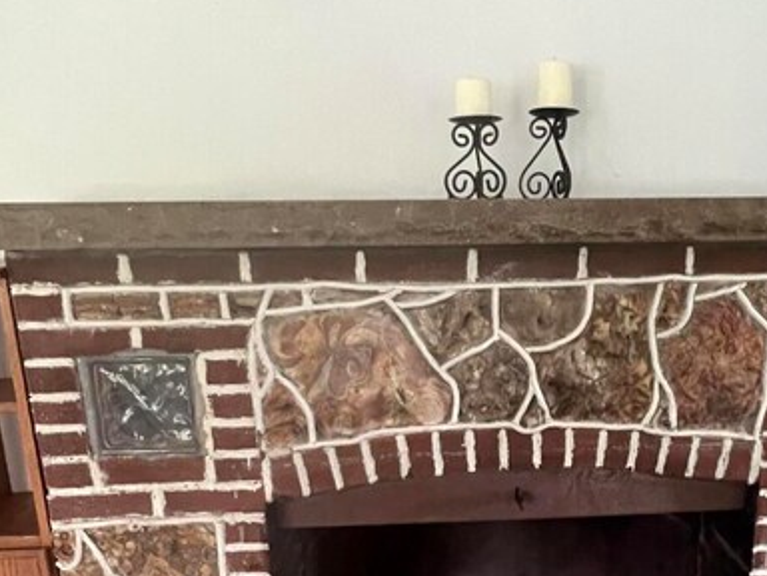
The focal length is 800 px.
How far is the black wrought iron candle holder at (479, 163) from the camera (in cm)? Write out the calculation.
Edge pixels: (475, 115), (475, 201)
Real size: about 18.6 cm
Size in pixels = 201 - 115 = 86 px
Distance = focal length * real size / size in pixels = 800 * 18.6 / 86 = 173.0 cm
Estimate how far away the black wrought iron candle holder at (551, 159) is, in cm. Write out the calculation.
Edge pixels: (550, 106), (544, 200)
Real size: about 20.3 cm
Size in pixels = sqrt((550 - 544)^2 + (200 - 106)^2) = 94 px
Distance = focal length * real size / size in pixels = 800 * 20.3 / 94 = 172.8 cm
